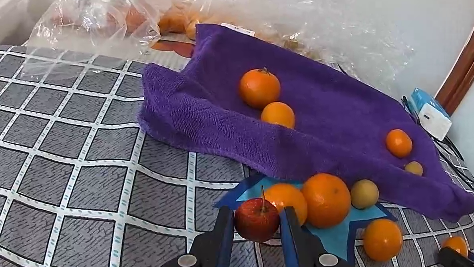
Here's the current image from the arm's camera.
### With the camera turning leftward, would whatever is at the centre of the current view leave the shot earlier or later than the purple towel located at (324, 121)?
later

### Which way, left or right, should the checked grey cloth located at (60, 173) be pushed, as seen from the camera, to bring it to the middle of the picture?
right

